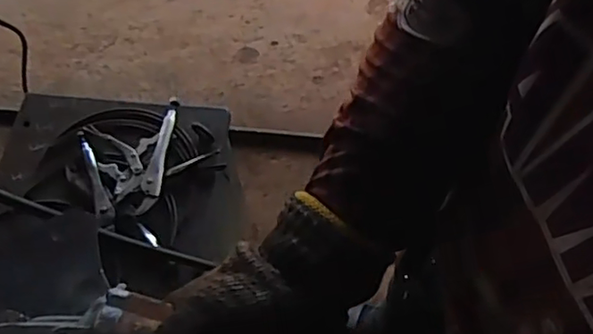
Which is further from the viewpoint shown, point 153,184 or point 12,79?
point 12,79

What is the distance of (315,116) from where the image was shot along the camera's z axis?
152.5 centimetres

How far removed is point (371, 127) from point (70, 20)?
1691 millimetres

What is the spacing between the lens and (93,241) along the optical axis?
1.495 ft

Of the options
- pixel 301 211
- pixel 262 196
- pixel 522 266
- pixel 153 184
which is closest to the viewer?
pixel 522 266

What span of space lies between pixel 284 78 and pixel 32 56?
71.8 centimetres

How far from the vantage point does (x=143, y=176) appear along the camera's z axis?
808 mm

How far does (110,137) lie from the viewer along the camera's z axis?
852 millimetres

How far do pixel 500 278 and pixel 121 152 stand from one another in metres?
0.67

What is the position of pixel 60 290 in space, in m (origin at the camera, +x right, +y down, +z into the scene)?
(-0.178, 0.093, 0.447)

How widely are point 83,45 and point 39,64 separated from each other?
0.447 ft

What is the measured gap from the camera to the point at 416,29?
0.33 m

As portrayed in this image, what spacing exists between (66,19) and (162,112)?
3.678 ft

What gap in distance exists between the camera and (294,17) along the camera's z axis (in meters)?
1.82

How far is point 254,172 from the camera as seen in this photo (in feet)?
4.73

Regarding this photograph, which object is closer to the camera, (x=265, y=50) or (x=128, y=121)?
(x=128, y=121)

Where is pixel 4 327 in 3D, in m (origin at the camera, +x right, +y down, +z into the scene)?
(-0.162, 0.089, 0.329)

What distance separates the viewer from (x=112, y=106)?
0.90 metres

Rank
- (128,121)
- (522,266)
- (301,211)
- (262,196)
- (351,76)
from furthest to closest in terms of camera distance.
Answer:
(351,76), (262,196), (128,121), (301,211), (522,266)

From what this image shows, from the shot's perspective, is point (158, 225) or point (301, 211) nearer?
point (301, 211)

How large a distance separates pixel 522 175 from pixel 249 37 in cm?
153.0

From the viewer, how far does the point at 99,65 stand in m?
1.67

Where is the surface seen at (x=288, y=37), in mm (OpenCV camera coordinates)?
(-22, -382, 1740)
